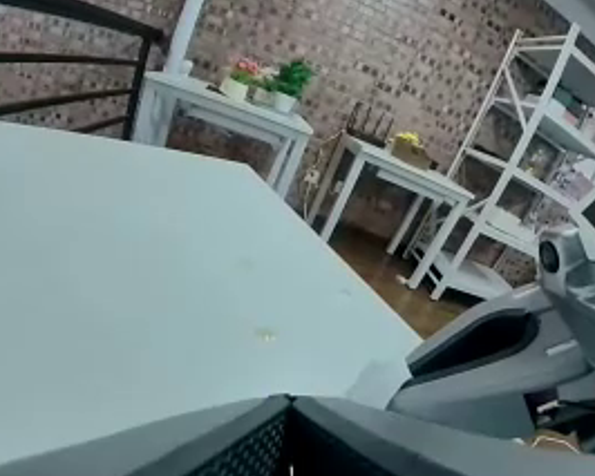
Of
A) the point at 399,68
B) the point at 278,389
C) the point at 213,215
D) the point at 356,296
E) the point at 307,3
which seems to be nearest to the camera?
the point at 278,389

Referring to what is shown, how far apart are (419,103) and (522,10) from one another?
118.3cm

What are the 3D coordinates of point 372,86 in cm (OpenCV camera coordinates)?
(53.4, -108.8, 226.9)

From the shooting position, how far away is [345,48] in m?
2.15

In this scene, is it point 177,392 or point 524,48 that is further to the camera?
point 524,48

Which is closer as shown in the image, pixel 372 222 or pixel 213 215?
pixel 213 215

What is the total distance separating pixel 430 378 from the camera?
14.7cm

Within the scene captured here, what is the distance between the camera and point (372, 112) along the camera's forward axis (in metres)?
2.35

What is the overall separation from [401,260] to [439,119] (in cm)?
117.2

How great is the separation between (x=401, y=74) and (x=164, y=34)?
1677 mm

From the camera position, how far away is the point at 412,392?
145 millimetres

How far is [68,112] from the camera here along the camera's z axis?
2186 millimetres

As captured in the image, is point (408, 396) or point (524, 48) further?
point (524, 48)

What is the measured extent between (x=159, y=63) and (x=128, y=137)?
561mm

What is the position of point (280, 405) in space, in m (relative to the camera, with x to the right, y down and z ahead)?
(-0.005, 0.053, 0.101)

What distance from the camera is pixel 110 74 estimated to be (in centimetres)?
209.8

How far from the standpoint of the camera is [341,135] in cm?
235.3

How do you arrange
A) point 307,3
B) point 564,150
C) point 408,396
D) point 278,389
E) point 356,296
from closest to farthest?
1. point 408,396
2. point 278,389
3. point 356,296
4. point 307,3
5. point 564,150

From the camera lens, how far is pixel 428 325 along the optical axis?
2055mm

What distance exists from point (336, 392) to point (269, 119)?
1483 mm

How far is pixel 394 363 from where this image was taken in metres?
0.17

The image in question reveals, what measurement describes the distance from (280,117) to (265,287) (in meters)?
1.50

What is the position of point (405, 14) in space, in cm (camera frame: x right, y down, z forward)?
(75.8, -156.7, 205.9)
